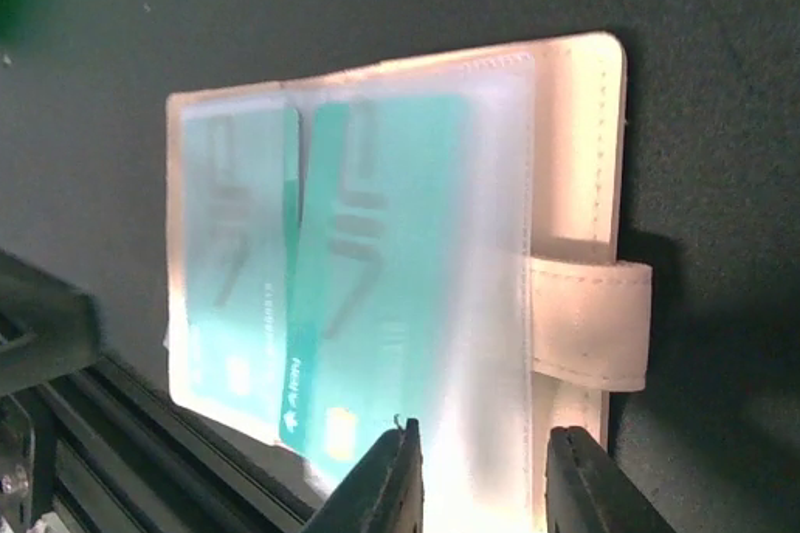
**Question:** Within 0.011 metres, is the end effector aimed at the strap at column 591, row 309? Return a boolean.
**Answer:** False

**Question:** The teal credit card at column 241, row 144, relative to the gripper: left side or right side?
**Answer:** Left.

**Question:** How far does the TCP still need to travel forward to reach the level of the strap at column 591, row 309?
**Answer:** 2.0 centimetres.

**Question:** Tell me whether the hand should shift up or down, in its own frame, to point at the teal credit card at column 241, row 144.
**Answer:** Up.

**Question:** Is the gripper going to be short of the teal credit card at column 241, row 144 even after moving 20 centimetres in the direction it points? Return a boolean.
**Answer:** False

